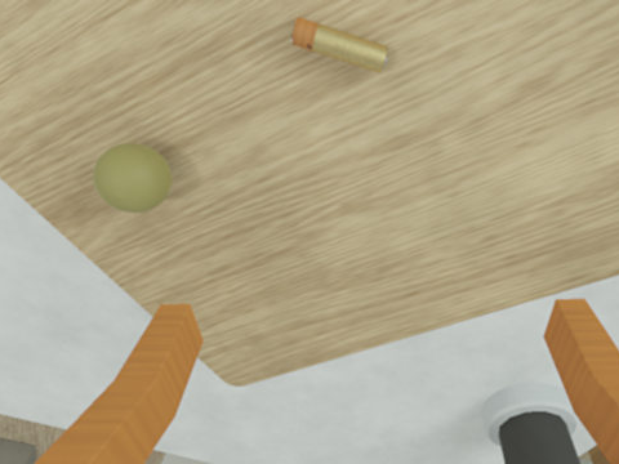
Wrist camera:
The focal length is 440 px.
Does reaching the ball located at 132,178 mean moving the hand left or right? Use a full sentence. Aligning the TCP with the ball located at 132,178 requires a shift to the left.
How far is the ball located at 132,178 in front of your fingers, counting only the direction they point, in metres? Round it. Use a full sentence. The remaining forward travel before the fingers are even with the ball located at 132,178 is 0.14 metres.
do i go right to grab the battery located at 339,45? No.
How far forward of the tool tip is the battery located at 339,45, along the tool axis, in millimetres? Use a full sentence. In the pointing direction, the distance still to close between the jaws and the battery located at 339,45 is 159 millimetres.
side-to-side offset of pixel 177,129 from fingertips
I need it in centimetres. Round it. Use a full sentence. The left/right gap between the gripper fingers and pixel 177,129 measures 12 centimetres left.
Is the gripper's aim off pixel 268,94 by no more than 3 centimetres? No.
